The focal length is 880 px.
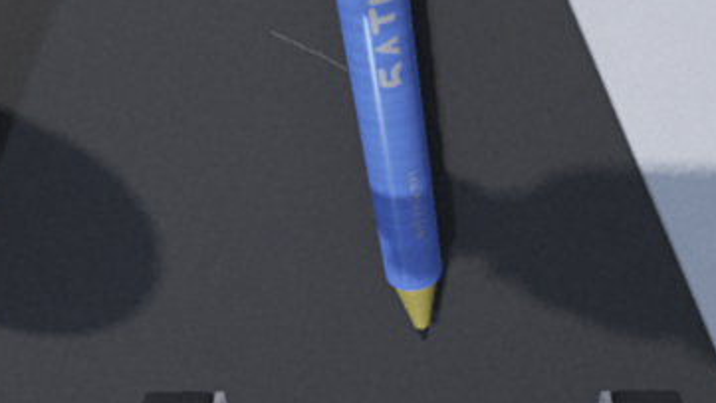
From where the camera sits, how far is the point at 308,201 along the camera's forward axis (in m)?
0.207

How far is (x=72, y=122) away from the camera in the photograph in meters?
0.200

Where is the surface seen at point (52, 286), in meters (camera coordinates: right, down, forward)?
(-0.079, 0.022, 0.234)

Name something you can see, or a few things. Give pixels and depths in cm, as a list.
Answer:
- marker [387, 92]: 17.1 cm

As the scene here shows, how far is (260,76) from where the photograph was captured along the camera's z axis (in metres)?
0.188

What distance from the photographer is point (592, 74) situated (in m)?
0.179

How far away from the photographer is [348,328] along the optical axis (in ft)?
0.764

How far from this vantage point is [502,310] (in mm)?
223

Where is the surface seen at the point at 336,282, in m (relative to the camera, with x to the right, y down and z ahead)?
(-0.005, 0.021, 0.223)

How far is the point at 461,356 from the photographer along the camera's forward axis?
23.5cm

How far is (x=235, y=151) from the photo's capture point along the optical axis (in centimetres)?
20.1
